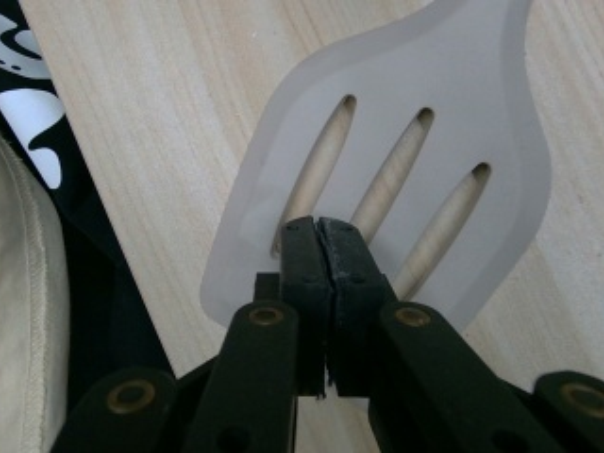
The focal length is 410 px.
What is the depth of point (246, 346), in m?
0.06
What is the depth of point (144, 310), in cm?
15.4
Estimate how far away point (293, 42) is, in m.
0.11
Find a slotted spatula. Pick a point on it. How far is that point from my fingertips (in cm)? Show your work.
Where the fingertips would meet: pixel (312, 250), depth ≈ 11.2 cm
Slotted spatula: pixel (397, 146), depth ≈ 11.1 cm
Ahead = object depth − fingertip depth = 11.1 − 11.2 = -0.1 cm
Right of the fingertips ≈ 2.3 cm
Down from the fingertips ≈ -2.8 cm
Distance = √(ahead² + right² + down²) = √((-0.1)² + 2.3² + (-2.8)²) = 3.6 cm
